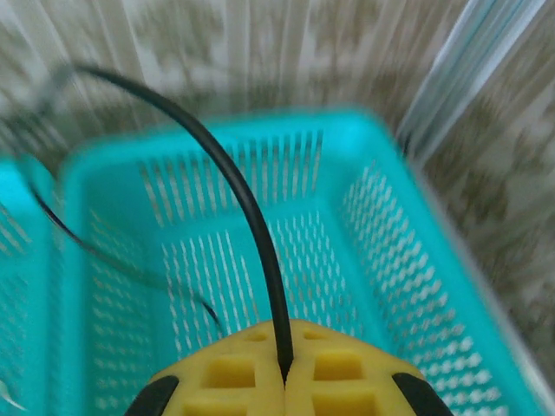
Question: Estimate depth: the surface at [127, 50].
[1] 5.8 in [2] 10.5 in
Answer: [2] 10.5 in

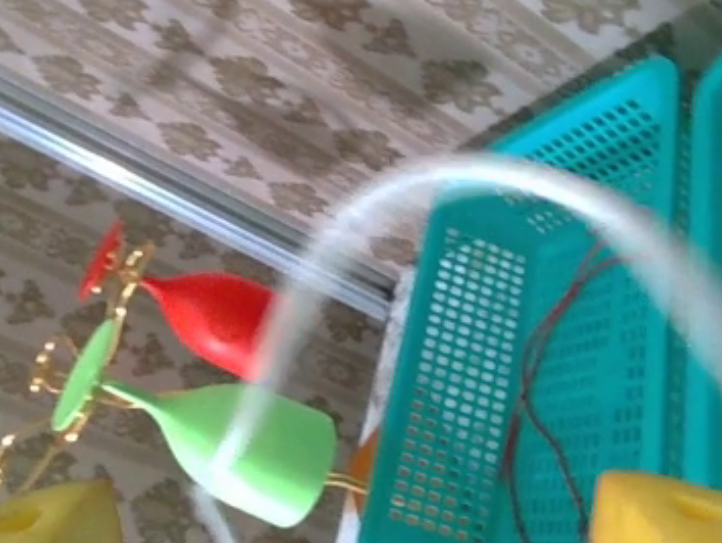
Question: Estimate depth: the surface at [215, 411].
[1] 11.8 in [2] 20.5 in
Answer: [2] 20.5 in

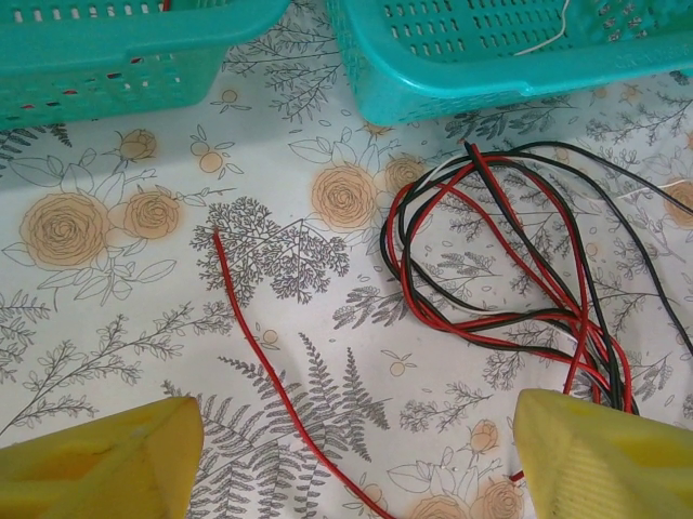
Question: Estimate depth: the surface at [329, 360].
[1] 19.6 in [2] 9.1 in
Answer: [2] 9.1 in

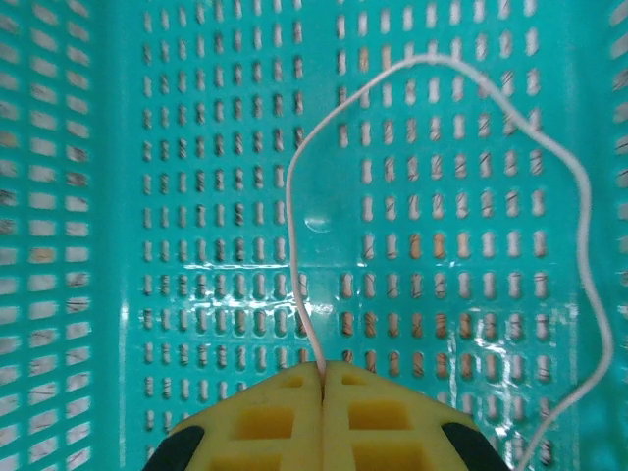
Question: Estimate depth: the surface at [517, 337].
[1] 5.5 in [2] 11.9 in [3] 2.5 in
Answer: [1] 5.5 in

